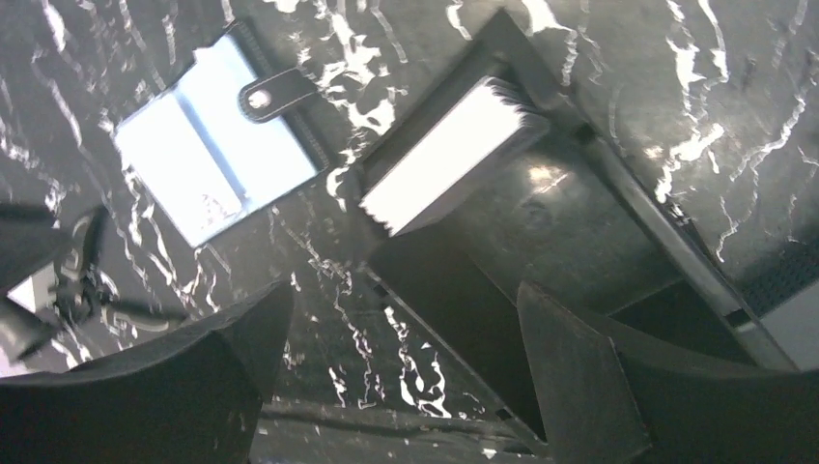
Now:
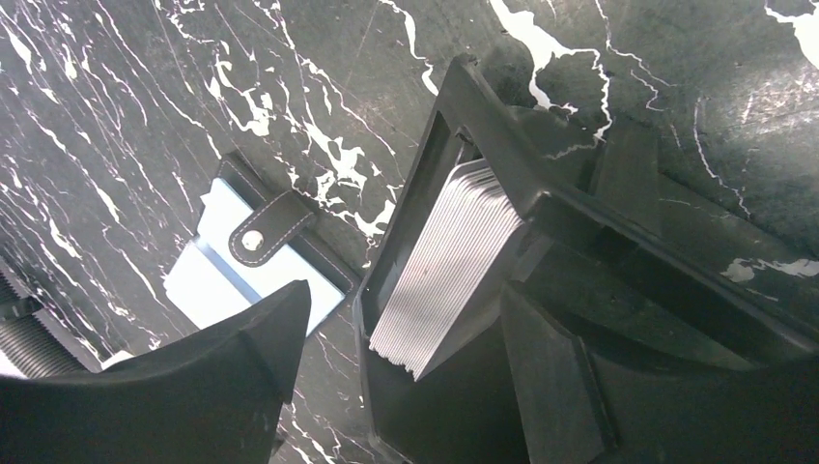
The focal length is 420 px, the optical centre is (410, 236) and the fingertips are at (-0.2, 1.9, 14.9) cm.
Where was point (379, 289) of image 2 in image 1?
[373, 163]
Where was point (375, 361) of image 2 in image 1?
[361, 216]
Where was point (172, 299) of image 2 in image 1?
[120, 145]
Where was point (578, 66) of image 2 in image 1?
[558, 38]
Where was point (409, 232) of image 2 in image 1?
[423, 119]
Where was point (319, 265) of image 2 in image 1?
[303, 141]
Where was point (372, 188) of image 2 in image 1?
[375, 86]
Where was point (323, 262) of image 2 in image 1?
[307, 139]
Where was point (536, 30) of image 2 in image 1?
[542, 4]
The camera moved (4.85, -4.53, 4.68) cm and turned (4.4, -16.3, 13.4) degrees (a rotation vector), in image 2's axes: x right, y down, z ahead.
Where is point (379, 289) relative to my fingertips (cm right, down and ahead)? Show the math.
Match in image 1: (373, 163)
Lens distortion: small
Corrected for the turn = (373, 163) rotated by (-4.4, 16.3, -13.4) degrees = (480, 192)
Parallax in x = 480 - 379 = 101 px
Pixels from centre = 480 - 410 = 70 px
Depth = (focal length * move right - pixels from centre * move ahead) / parallax = (420 * 4.85 - 70 * 4.68) / 101 = (2037 - 327.6) / 101 = 1709.4 / 101 = 16.9 cm
Right of the camera = (x - centre x) * depth / focal length = (379 - 410) * 16.9 / 420 = -1.2 cm
Down from the camera = (y - centre y) * depth / focal length = (289 - 236) * 16.9 / 420 = 2.1 cm
From the fingertips = (right, down, depth) - fingertips = (-1.2, 2.1, 16.9) - (-0.2, 1.9, 14.9) = (-1.0, 0.2, 2.0) cm
Between the fingers? maybe
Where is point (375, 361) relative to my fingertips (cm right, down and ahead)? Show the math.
Match in image 1: (361, 216)
Lens distortion: small
Corrected for the turn = (361, 216) rotated by (-4.4, 16.3, -13.4) degrees = (481, 246)
Parallax in y = 246 - 361 = -115 px
Pixels from centre = 246 - 236 = 10 px
Depth = (focal length * move down - pixels from centre * move ahead) / parallax = (420 * (-4.53) - 10 * 4.68) / (-115) = (-1902.6 - 46.8) / (-115) = -1949.4 / (-115) = 17.0 cm
Right of the camera = (x - centre x) * depth / focal length = (375 - 410) * 17.0 / 420 = -1.4 cm
Down from the camera = (y - centre y) * depth / focal length = (361 - 236) * 17.0 / 420 = 5.1 cm
From the fingertips = (right, down, depth) - fingertips = (-1.4, 5.1, 17.0) - (-0.2, 1.9, 14.9) = (-1.2, 3.2, 2.1) cm
Between the fingers? no
